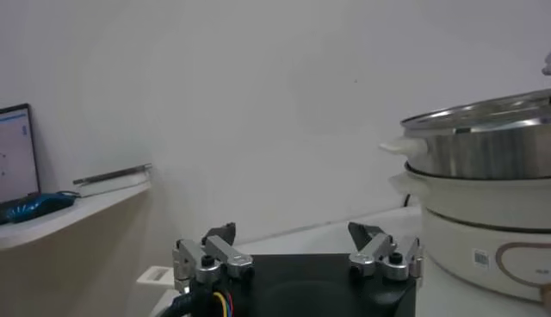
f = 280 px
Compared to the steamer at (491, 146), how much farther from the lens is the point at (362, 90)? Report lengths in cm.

36.0 centimetres

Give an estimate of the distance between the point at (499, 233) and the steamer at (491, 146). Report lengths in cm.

10.2 centimetres

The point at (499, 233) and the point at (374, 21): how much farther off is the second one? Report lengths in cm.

32.2 centimetres

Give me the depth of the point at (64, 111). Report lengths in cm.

66.4 centimetres

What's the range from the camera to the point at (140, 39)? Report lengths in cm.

64.5 centimetres

